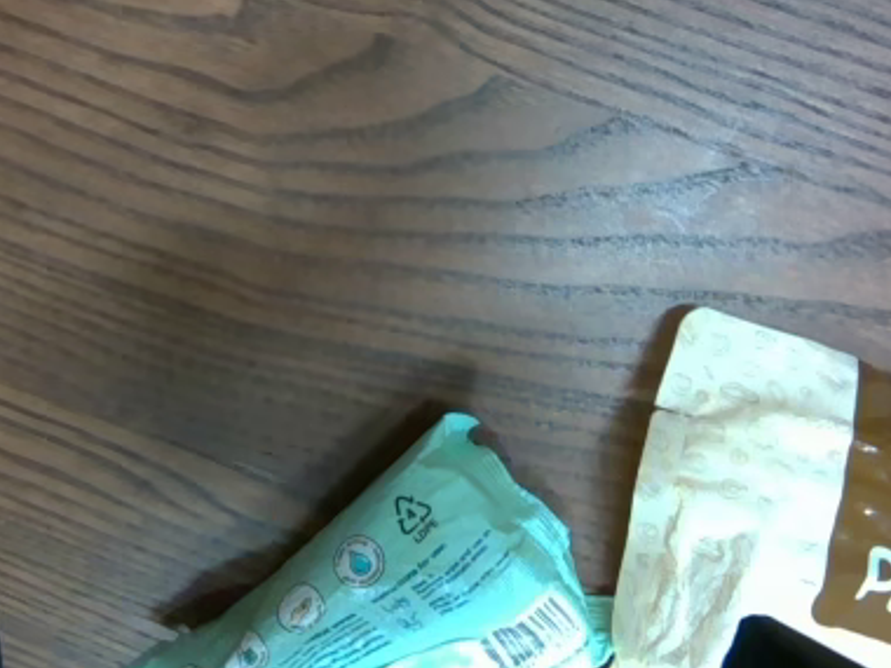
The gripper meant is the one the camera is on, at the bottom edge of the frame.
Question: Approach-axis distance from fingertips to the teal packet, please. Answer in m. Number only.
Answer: 0.075

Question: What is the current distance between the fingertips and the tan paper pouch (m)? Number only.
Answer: 0.140

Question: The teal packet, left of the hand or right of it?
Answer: right

